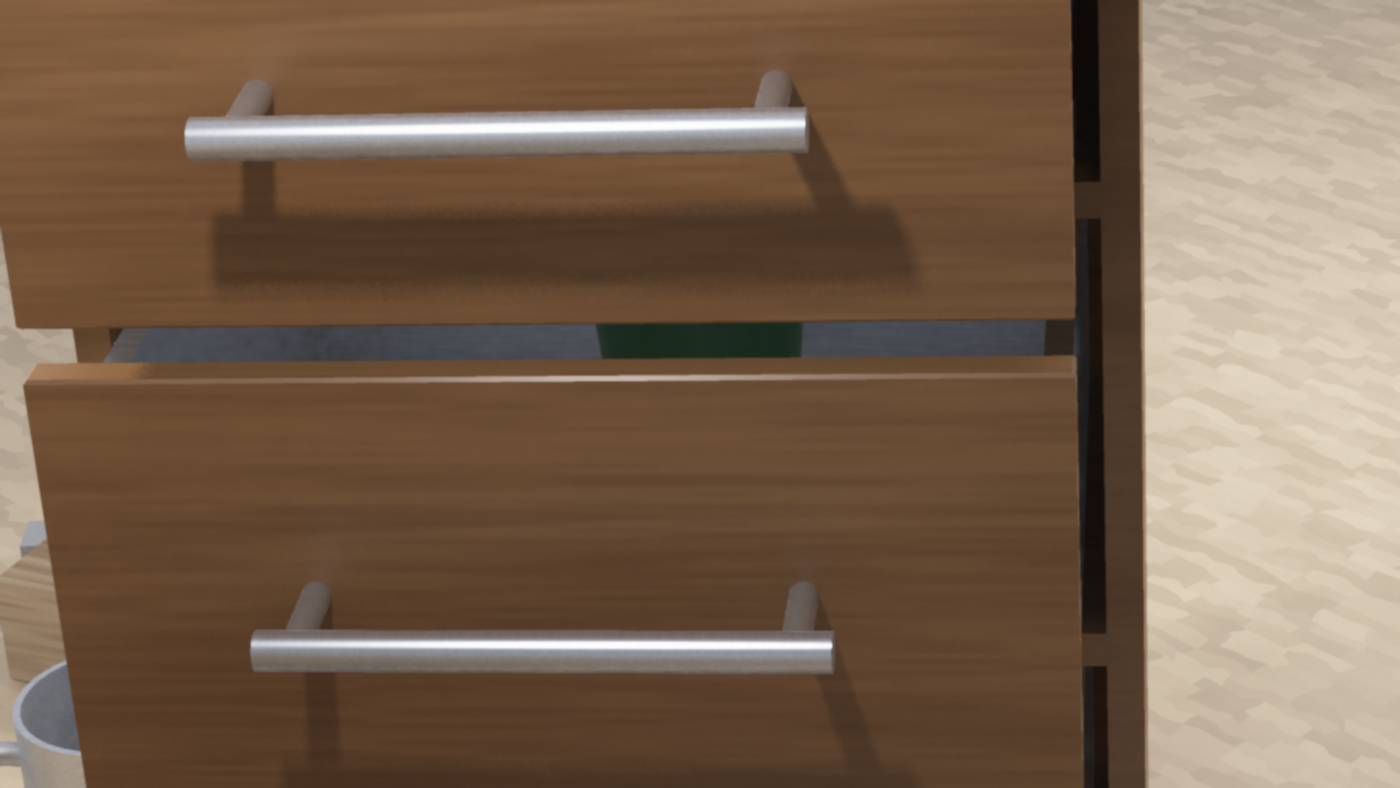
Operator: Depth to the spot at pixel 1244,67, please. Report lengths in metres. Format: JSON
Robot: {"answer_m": 2.27}
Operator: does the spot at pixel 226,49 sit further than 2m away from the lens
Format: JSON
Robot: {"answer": false}
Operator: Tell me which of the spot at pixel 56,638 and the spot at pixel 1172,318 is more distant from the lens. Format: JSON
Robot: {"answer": "spot at pixel 1172,318"}
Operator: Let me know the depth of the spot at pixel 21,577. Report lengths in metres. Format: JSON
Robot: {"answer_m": 1.64}
